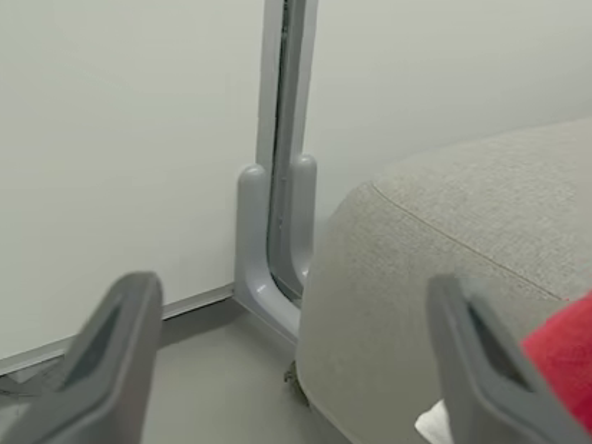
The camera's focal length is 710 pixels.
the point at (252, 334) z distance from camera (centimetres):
94.5
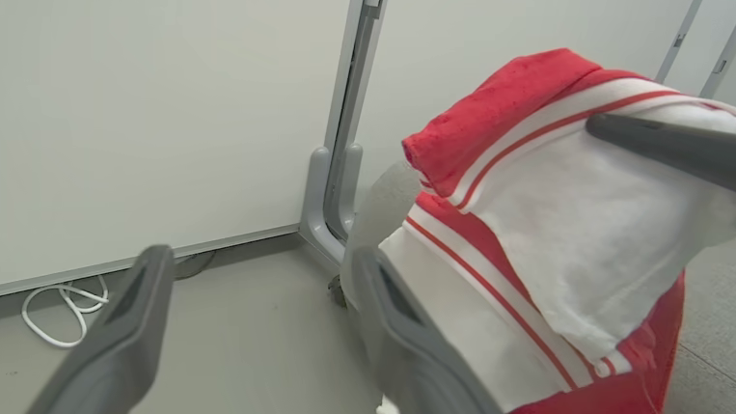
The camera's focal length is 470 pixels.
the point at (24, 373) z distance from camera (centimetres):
57.1
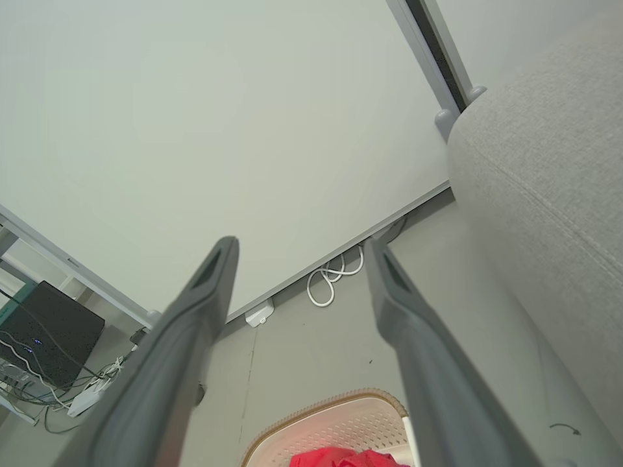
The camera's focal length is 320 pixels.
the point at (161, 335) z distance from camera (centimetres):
6.9
